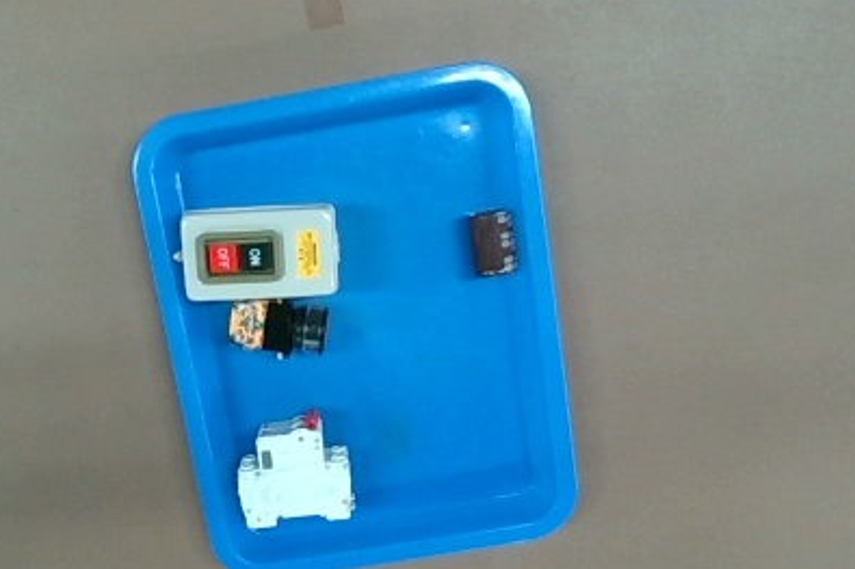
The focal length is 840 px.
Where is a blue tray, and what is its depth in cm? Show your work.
Pixel: (436, 381)
Endpoints: (323, 90), (401, 559)
Size in the image = sqrt((401 - 323)^2 + (559 - 90)^2) = 475 px
True size: about 33.0 cm
Depth = focal length * true size / size in the image = 840 * 33.0 / 475 = 58.4 cm
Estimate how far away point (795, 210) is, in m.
0.58
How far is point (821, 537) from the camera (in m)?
0.63
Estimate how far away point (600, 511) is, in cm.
62.6
